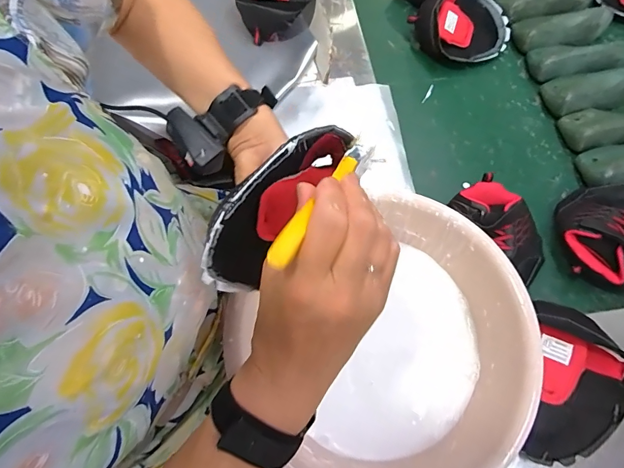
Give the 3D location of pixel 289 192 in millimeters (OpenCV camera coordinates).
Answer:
(-19, -36, 330)

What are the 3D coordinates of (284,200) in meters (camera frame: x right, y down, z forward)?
(-0.024, -0.029, 0.331)

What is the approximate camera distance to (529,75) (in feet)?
2.387

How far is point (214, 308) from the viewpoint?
0.396 metres

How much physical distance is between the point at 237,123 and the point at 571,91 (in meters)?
0.619

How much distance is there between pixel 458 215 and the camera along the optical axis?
44.3cm

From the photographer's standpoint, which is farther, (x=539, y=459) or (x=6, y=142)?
(x=539, y=459)

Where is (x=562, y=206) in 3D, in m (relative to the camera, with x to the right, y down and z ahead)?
(0.389, -0.044, 0.597)

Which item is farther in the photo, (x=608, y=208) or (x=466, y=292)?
(x=608, y=208)

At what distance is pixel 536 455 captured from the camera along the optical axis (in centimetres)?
45.3

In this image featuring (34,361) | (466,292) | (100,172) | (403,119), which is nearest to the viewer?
(34,361)

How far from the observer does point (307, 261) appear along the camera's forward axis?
0.207m

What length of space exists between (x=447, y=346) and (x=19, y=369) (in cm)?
41.6

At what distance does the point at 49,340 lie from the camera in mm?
211

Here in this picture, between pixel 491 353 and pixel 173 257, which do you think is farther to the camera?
pixel 491 353

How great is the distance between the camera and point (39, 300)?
0.674 ft

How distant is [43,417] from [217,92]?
29.8 centimetres

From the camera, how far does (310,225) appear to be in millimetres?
207

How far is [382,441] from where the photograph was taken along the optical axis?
0.428m

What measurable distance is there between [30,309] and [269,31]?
2.138 feet

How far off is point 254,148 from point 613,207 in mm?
515

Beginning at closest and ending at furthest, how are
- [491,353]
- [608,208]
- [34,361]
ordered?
[34,361]
[491,353]
[608,208]

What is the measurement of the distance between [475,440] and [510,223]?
281 mm
